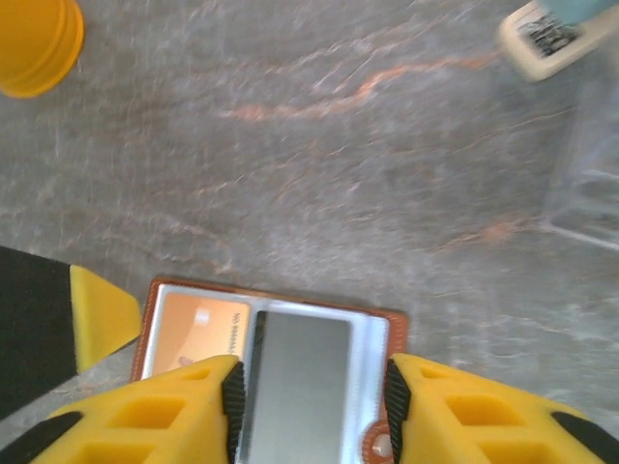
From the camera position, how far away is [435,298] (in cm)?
20.3

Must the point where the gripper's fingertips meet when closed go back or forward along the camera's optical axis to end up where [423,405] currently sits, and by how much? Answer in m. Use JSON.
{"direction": "back", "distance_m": 0.028}

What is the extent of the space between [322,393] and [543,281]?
128mm

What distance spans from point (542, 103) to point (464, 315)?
0.406ft

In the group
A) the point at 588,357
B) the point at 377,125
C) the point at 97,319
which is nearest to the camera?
the point at 97,319

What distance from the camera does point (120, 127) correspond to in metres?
0.269

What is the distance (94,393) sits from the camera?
9.50 inches

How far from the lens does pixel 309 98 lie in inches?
9.40

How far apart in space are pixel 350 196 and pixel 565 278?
120 mm

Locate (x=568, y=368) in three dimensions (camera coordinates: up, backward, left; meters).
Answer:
(-0.069, -0.184, -0.125)

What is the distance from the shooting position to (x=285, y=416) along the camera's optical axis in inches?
7.92

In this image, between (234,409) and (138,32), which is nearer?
(234,409)

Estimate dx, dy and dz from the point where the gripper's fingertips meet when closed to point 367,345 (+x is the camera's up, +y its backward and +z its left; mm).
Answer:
(-26, -106, -28)

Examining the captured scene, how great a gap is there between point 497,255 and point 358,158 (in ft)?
0.309

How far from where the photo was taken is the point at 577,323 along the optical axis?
0.612 ft

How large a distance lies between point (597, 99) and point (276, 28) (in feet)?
0.641

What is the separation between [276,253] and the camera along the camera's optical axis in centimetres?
22.8

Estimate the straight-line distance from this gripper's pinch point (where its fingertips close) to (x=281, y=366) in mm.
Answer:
120

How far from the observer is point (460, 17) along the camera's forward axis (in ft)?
0.736

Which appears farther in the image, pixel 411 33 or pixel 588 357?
pixel 411 33

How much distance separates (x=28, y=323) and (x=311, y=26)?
22.6 centimetres

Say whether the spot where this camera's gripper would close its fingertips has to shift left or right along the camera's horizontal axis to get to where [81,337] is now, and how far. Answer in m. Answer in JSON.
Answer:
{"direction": "left", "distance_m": 0.075}

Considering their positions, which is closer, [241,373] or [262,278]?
[241,373]

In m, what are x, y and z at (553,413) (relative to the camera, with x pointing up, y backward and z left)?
(-0.031, -0.062, -0.040)

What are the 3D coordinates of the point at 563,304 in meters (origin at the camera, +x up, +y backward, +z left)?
(-0.038, -0.189, -0.126)

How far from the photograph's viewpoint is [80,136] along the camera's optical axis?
0.276 meters

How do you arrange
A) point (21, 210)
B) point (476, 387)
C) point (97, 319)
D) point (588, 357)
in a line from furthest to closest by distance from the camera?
point (21, 210)
point (588, 357)
point (97, 319)
point (476, 387)
